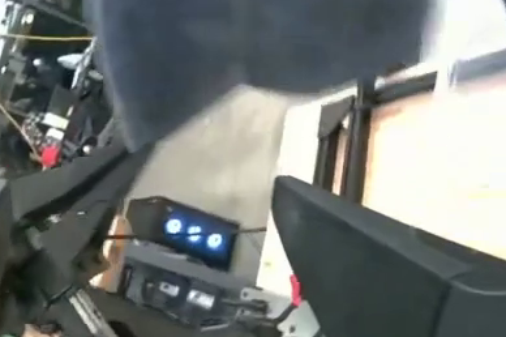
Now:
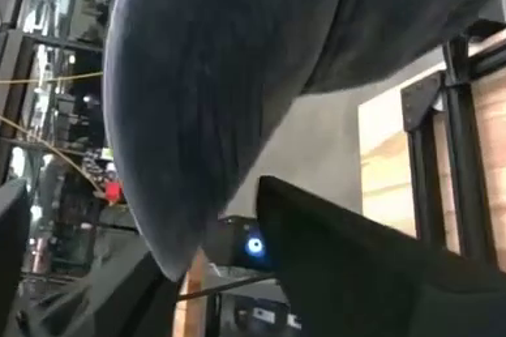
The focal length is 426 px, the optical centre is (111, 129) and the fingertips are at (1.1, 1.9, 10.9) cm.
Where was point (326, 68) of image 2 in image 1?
[273, 67]
